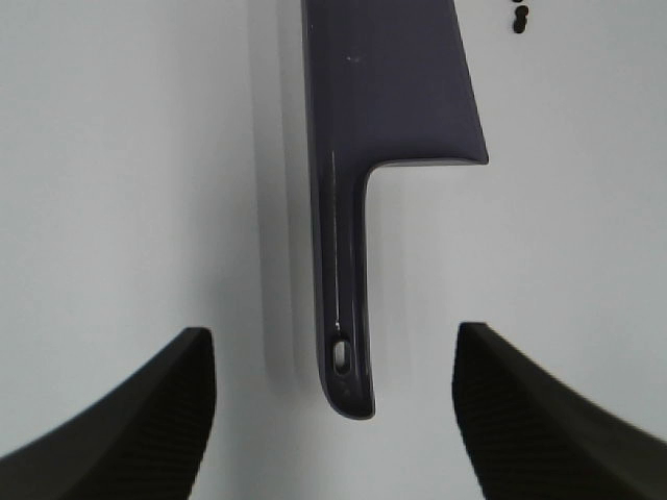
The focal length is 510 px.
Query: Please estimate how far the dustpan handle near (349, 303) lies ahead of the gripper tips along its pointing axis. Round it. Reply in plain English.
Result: Along the gripper's pointing direction, the dustpan handle near (349, 303) lies ahead of the fingertips by 17 cm.
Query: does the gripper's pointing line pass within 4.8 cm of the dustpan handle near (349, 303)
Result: No.
